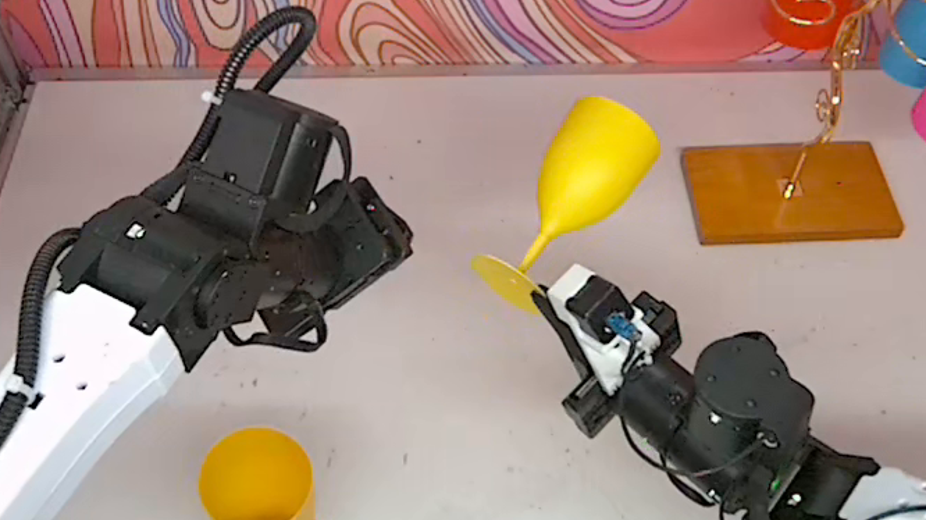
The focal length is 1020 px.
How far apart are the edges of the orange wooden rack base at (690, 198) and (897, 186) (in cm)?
22.6
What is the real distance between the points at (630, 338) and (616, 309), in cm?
2.1
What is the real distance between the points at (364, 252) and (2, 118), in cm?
77.6
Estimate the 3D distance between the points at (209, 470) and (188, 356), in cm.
26.7
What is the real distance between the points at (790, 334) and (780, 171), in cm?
19.2
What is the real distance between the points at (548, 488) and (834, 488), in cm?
32.6
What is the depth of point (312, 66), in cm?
126.8
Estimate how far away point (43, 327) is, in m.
0.480
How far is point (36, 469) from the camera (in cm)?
44.0
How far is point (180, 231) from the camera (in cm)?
51.1
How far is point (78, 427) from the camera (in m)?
0.458
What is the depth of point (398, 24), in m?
1.235
